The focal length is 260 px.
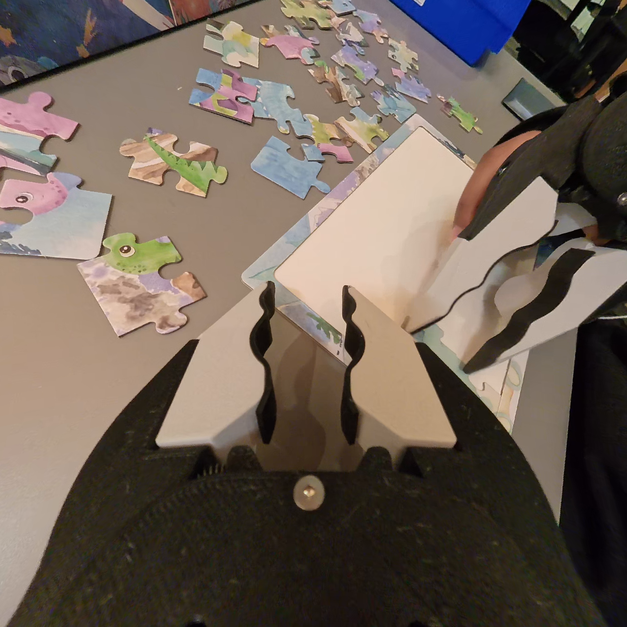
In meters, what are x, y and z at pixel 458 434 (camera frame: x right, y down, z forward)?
(0.036, 0.030, 0.064)

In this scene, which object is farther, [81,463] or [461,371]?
[461,371]

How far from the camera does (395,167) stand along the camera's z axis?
0.839 feet

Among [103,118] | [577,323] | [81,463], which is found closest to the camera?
[81,463]

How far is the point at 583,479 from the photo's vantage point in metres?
0.191

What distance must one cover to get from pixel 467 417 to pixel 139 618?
74 millimetres

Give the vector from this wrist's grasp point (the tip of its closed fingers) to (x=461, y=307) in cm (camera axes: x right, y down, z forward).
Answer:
(12.3, 1.0, 6.6)

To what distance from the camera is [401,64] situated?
0.334m

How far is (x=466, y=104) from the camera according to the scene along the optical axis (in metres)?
0.357

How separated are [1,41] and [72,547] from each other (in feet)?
0.833

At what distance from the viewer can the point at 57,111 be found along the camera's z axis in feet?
0.537

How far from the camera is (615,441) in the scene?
0.187 meters

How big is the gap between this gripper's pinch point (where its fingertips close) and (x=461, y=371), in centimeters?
13.1

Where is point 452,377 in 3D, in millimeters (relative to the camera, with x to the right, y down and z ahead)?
(42, 19, 80)

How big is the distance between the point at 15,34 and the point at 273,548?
277mm

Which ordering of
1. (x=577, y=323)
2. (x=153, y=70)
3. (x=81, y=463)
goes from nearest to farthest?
1. (x=81, y=463)
2. (x=577, y=323)
3. (x=153, y=70)

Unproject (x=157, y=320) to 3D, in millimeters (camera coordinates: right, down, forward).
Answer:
(-84, 4, 141)

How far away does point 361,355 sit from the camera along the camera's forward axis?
0.317ft

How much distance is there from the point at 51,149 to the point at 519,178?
25.8cm

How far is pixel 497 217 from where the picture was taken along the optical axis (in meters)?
0.135

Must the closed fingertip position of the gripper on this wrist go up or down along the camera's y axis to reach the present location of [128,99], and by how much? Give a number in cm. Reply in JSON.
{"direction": "up", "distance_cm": 13.5}

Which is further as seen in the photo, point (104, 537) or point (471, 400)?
point (471, 400)

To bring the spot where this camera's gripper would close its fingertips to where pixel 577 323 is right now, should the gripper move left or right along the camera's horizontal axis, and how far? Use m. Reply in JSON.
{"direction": "right", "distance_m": 0.150}

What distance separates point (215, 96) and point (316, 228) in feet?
0.442

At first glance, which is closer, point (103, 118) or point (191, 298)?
point (191, 298)

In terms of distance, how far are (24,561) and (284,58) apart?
38.9 cm

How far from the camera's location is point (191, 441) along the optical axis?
63 mm
